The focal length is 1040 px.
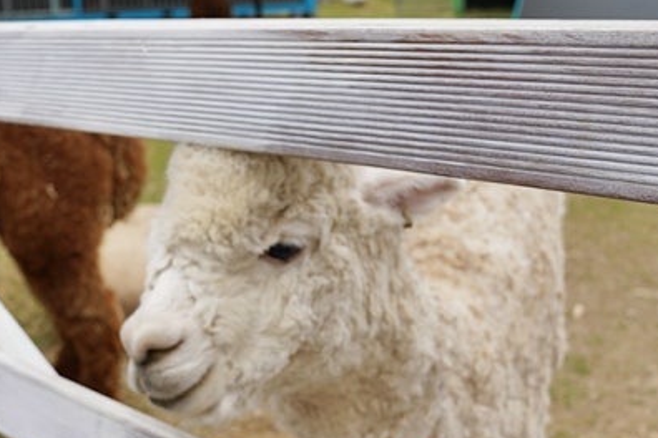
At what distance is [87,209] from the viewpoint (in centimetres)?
363

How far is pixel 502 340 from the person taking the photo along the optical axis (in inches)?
88.3

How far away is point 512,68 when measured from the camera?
92cm

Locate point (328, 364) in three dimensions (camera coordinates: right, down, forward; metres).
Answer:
(0.00, 0.23, 1.65)

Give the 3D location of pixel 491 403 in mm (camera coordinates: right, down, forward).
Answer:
(329, 378, 2112)

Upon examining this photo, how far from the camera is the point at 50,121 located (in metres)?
1.48

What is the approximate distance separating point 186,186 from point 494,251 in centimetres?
116

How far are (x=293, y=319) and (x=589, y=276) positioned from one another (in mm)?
4478

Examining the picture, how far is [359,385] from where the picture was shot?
5.87ft

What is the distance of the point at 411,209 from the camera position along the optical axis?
159cm

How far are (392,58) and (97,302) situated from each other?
117 inches

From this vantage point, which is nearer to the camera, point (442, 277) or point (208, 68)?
point (208, 68)

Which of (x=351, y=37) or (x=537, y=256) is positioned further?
(x=537, y=256)

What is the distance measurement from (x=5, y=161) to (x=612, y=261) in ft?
12.3

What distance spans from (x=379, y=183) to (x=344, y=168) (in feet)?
0.19

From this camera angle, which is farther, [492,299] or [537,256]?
[537,256]

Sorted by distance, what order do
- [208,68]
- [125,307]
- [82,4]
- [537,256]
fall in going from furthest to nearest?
1. [82,4]
2. [125,307]
3. [537,256]
4. [208,68]

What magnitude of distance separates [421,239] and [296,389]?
804 mm

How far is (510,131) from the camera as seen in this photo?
93 centimetres

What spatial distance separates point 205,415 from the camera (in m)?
1.45

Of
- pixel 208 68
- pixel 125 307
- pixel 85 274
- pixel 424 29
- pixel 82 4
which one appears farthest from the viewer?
pixel 82 4

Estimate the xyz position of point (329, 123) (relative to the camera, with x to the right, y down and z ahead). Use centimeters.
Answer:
(0, -10, 109)

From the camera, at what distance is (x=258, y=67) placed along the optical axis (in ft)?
3.80
